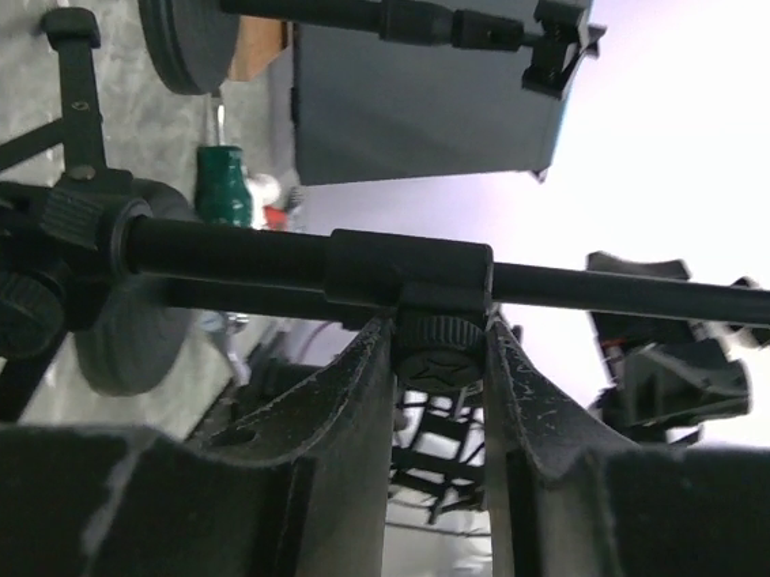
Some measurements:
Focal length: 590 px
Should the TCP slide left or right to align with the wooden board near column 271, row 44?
left
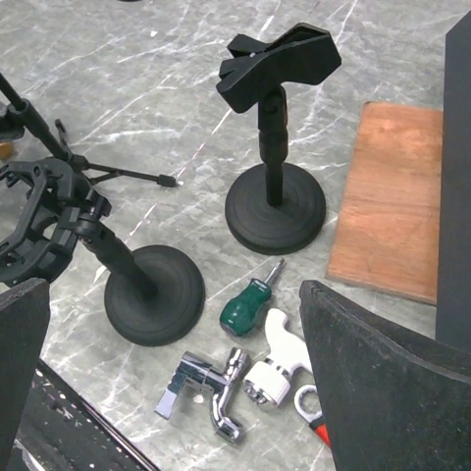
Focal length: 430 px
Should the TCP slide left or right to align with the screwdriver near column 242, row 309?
right
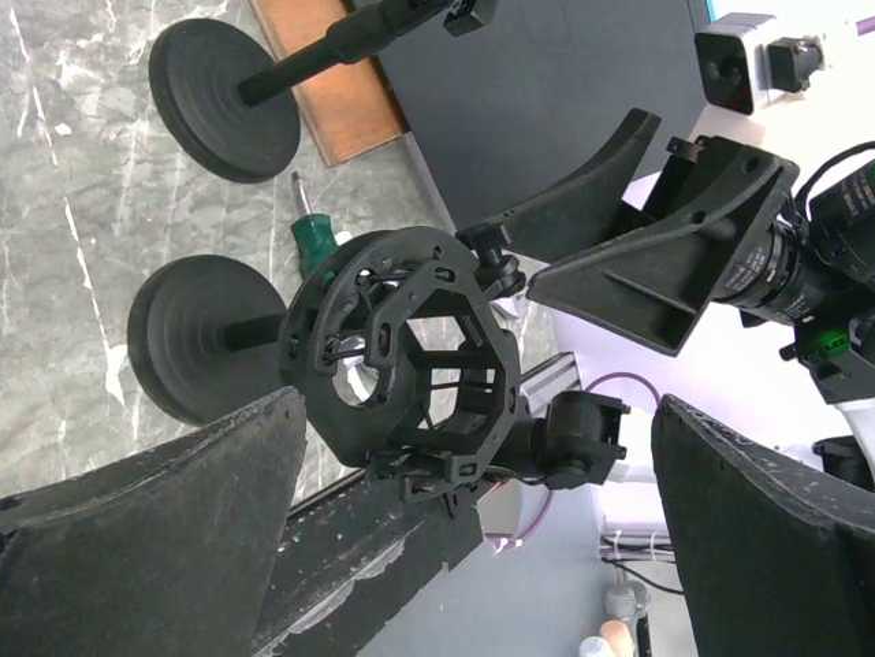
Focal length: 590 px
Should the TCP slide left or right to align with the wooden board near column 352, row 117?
left
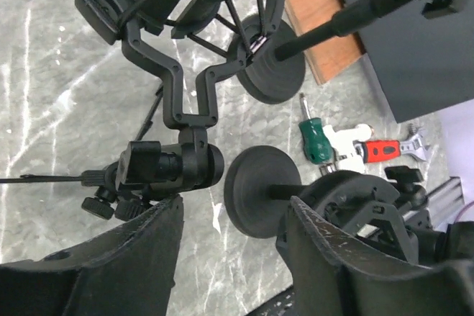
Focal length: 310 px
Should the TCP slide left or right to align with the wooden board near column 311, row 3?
right
